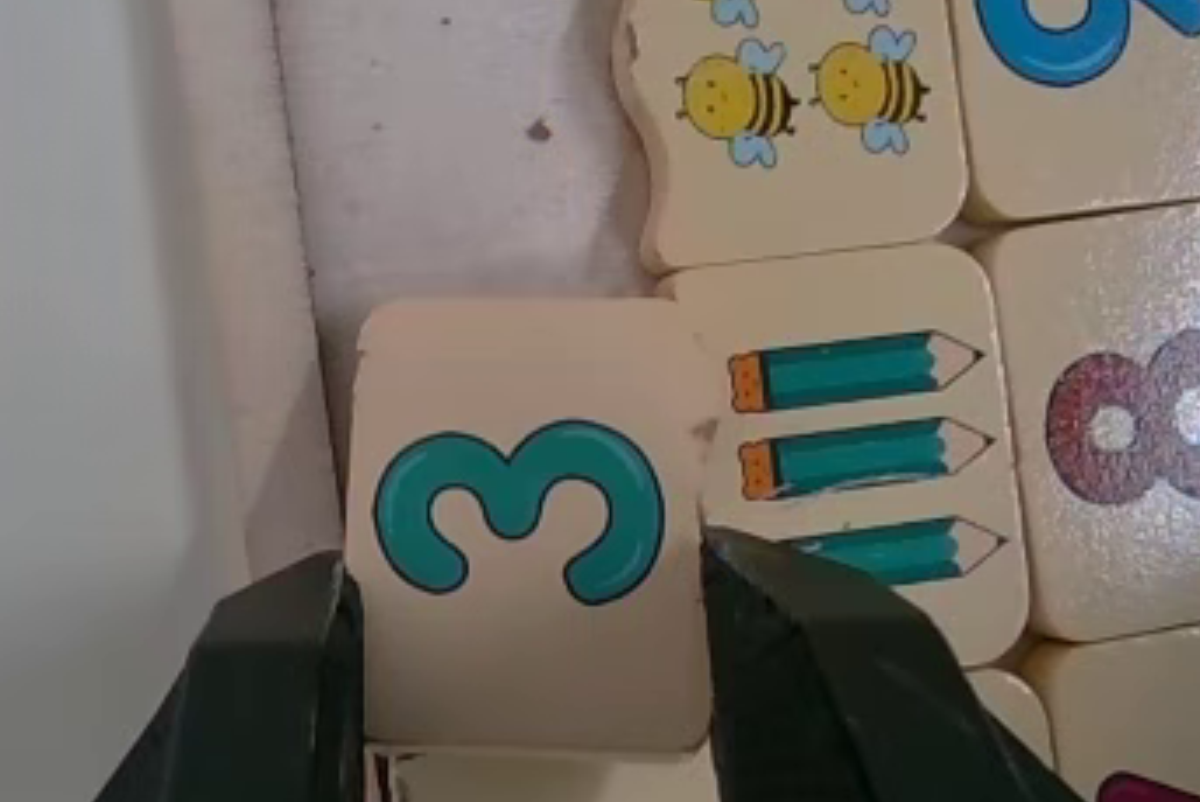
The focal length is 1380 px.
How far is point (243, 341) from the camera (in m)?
0.11
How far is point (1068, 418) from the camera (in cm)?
11.5
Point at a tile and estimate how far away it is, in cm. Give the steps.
Position in the image: (1173, 478)
Opposite edges: (1129, 215), (1190, 620)
Apparent span = sqrt((1190 - 1129)**2 + (620 - 215)**2) = 410 px
True span ~ 3.5 cm
Distance from the camera = focal length * true span / apparent span = 1380 * 3.5 / 410 = 11.8 cm
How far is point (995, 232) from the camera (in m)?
0.12
